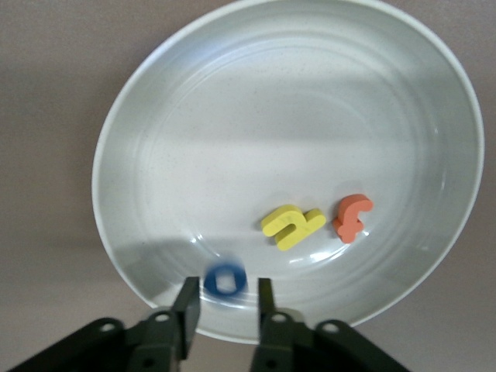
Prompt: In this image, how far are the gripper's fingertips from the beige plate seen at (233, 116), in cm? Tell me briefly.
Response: Distance is 9.6 centimeters.

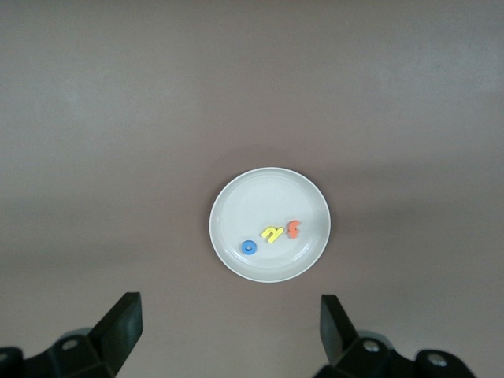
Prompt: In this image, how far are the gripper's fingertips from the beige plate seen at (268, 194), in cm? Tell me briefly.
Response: Distance is 34.9 centimeters.

